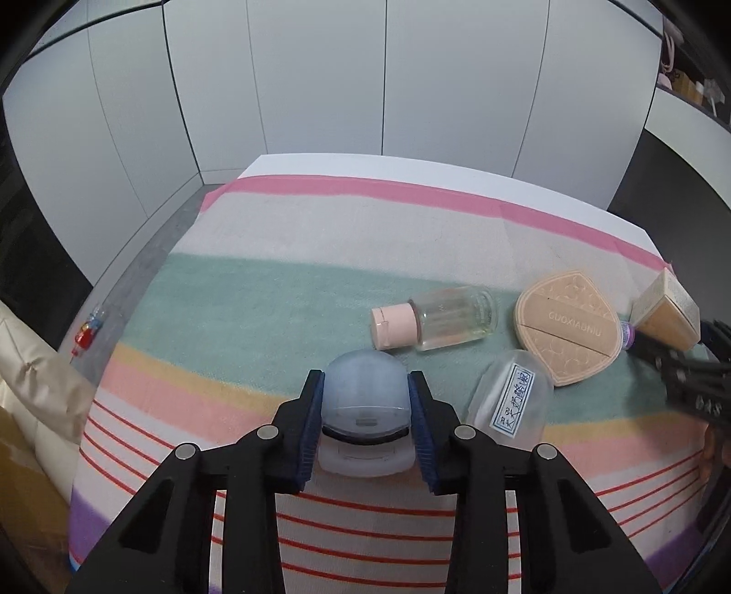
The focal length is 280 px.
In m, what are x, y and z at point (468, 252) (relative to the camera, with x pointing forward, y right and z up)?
(0.180, 0.072, 0.039)

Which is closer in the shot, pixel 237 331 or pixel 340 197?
pixel 237 331

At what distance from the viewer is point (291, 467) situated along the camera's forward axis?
65 mm

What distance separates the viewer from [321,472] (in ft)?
0.342

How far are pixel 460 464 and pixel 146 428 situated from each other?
149mm

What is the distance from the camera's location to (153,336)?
138 mm

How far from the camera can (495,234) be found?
0.193 metres

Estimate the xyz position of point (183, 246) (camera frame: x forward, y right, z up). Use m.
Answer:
(0.186, -0.143, 0.049)

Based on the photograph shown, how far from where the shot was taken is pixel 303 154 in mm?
272

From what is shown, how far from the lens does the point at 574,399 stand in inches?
4.64

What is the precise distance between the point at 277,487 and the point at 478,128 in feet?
3.206

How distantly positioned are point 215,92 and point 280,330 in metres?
1.172

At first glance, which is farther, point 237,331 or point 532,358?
point 237,331

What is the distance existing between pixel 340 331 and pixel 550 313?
0.114 metres

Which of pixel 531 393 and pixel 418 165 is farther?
pixel 418 165

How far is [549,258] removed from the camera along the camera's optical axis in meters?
0.181

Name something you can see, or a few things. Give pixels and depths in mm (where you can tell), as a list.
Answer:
- labelled clear bottle [512,398]
- powder puff [567,329]: 119 mm
- translucent blue case [364,398]: 112 mm
- white counter [320,162]: 257 mm
- striped cloth [274,297]: 157 mm
- pink-capped bottle [439,320]: 128 mm

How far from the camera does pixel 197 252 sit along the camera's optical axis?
181 mm
